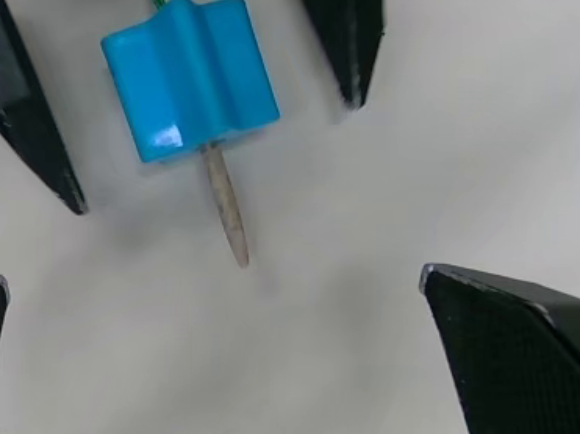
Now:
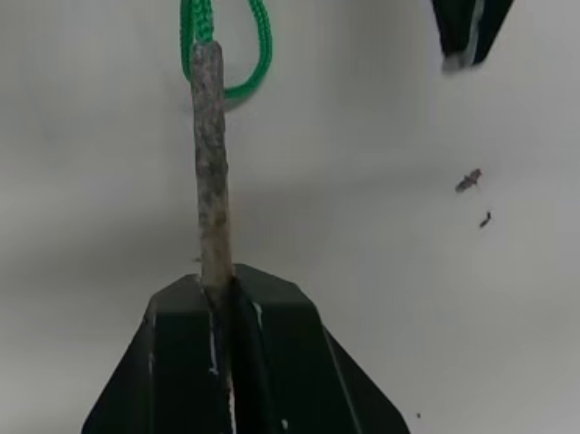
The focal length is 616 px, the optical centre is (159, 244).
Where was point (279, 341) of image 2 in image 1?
on the gripper
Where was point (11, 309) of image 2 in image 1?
hidden
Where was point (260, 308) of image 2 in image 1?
on the gripper
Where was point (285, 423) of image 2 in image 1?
on the gripper
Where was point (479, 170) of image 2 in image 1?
out of view
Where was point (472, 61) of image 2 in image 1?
on the gripper
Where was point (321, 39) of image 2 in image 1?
out of view
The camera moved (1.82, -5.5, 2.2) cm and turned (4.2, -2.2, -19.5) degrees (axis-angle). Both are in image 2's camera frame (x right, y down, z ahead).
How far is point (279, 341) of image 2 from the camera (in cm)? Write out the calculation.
Match in image 1: it moves with the camera, so can't triangulate
Depth by eye ≈ 7.1 cm
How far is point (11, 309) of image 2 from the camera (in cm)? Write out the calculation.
Match in image 1: hidden, so can't triangulate
Depth by eye ≈ 13.3 cm
